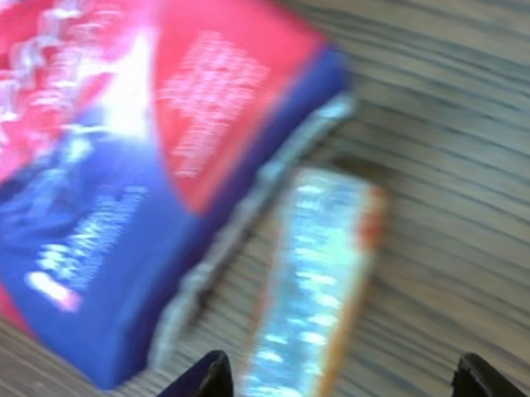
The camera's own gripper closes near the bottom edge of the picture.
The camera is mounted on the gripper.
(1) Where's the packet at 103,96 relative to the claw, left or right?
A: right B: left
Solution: B
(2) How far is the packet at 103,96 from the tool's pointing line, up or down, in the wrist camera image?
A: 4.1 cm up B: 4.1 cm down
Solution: A
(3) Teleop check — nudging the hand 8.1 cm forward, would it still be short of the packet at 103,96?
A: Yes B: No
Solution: B
